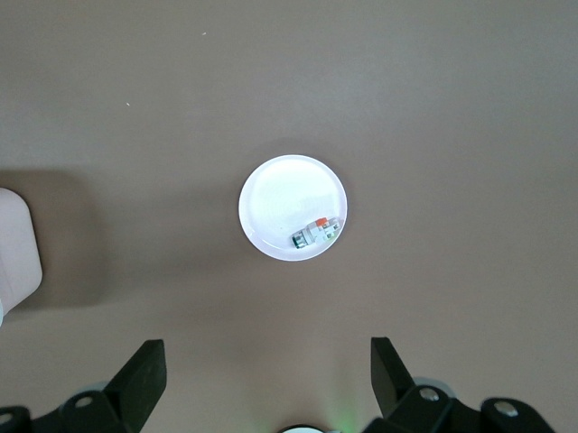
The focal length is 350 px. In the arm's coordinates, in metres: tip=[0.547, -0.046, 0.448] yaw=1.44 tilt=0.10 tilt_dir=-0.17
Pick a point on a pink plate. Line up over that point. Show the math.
Pink plate: at (272, 203)
Spot straight below the gripper: (282, 196)
Gap right in the picture ≈ -0.019 m
Gap up in the picture ≈ -0.011 m
Picture right, in the arm's axes = (cos(yaw), sin(yaw)) = (cos(1.44), sin(1.44)) = (0.130, 0.991)
Picture up, in the arm's axes = (-sin(yaw), cos(yaw)) = (-0.991, 0.130)
Move = gap right × picture right + gap up × picture up = -0.019 × (0.130, 0.991) + (-0.011) × (-0.991, 0.130) = (0.008, -0.020) m
Goal = tip + move = (0.547, -0.046) + (0.008, -0.020) = (0.555, -0.066) m
Distance to move = √(0.008² + (-0.020)²) = 0.022 m
Lined up before moving (within 0.02 m)? 0.022 ≥ 0.02, so no
